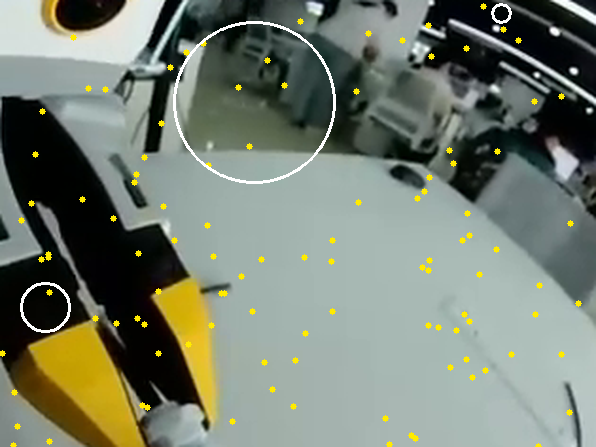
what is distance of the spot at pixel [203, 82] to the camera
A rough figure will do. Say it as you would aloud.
four thousand one hundred fifteen millimetres
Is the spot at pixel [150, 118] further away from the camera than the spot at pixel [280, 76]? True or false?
false
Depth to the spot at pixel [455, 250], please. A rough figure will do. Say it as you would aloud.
seven hundred fifty-four millimetres
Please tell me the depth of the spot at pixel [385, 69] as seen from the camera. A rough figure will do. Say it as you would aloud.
three thousand three hundred forty-seven millimetres
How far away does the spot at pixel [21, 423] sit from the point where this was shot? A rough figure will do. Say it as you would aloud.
two hundred seven millimetres
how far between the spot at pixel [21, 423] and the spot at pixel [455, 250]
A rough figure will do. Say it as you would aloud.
seven hundred fifty-one millimetres
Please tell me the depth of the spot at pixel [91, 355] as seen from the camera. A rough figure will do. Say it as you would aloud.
eighty-eight millimetres
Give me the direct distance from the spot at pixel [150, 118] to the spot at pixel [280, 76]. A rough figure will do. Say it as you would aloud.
four thousand ninety-eight millimetres
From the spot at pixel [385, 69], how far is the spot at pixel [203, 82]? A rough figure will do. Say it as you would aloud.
one thousand nine hundred nineteen millimetres
